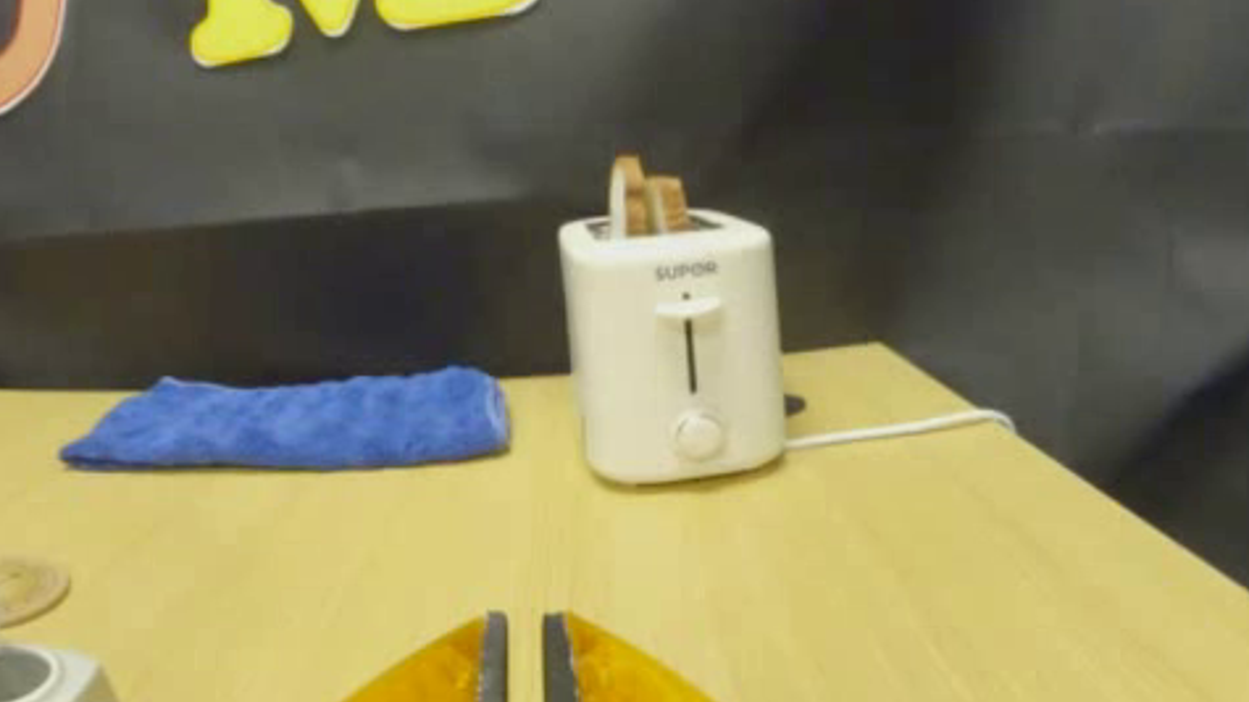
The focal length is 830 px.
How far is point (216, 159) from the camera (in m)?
0.758
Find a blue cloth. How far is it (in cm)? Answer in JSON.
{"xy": [395, 416], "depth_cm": 62.2}
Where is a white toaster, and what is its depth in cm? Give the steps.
Pixel: (666, 290)
Opposite edges: (571, 355), (780, 336)
Span in the image = sqrt((780 - 571)^2 + (355 - 336)^2) = 210 px
Physical span ≈ 12.5 cm
Distance from the camera = focal length * physical span / span in the image = 830 * 12.5 / 210 = 49.4 cm
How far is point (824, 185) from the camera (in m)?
0.667
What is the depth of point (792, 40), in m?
0.639
